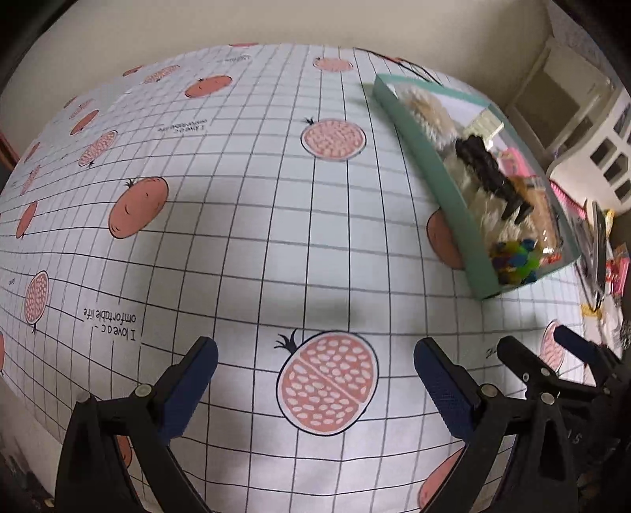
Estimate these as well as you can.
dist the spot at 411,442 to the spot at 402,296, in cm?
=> about 10.7 cm
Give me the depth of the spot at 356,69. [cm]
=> about 28.2 cm
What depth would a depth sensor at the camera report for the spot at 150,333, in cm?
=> about 13.8 cm
